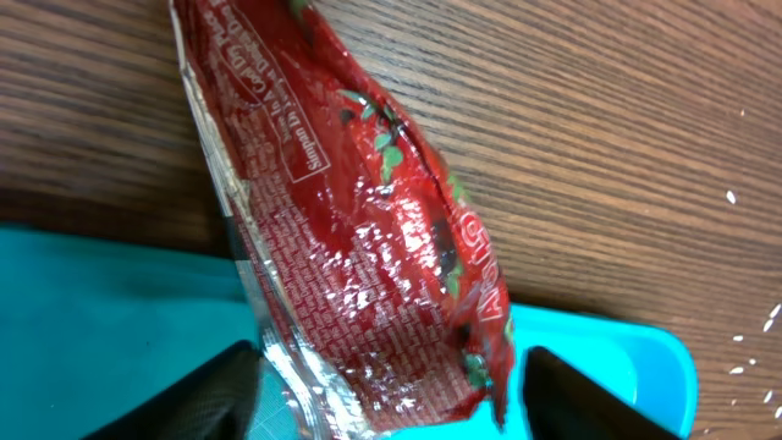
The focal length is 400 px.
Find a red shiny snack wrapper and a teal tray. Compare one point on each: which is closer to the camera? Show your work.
Red shiny snack wrapper: pixel (343, 197), depth ~ 7.0 cm
Teal tray: pixel (120, 312), depth ~ 10.2 cm
Depths: 7.0 < 10.2
Closer to the camera: red shiny snack wrapper
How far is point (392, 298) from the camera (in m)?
0.073
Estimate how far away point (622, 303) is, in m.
0.162
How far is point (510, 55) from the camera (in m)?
0.122
